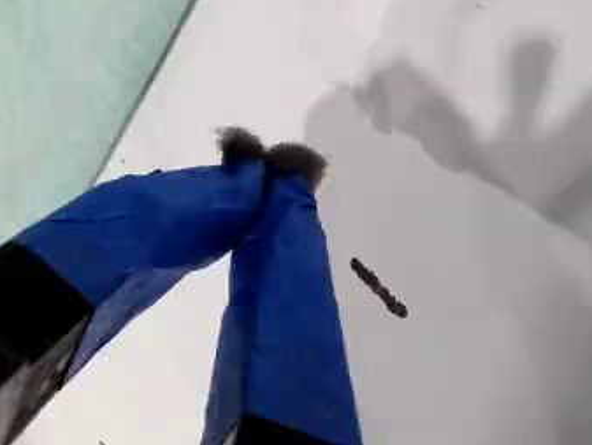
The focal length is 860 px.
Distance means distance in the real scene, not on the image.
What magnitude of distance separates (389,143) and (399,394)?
2.06 inches

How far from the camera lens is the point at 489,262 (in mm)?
157

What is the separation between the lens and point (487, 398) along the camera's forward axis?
164 mm

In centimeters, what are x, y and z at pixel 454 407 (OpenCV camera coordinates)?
(3.1, 3.6, 17.0)

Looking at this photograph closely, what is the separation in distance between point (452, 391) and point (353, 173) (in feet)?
0.15

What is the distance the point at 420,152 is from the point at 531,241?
0.086ft

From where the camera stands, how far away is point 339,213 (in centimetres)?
17.8

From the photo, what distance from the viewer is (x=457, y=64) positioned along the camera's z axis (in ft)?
0.50

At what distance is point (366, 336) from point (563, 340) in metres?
0.04

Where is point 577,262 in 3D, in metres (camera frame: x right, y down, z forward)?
(0.046, 0.007, 0.146)

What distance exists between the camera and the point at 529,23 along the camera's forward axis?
0.14 m

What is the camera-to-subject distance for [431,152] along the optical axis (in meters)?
0.16

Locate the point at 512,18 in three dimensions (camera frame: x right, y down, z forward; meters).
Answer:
(0.035, -0.033, 0.144)

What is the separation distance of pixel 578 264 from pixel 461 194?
0.94 inches

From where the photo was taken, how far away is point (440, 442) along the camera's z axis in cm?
17.4

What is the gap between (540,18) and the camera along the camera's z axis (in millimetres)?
141

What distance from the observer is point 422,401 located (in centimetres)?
17.4
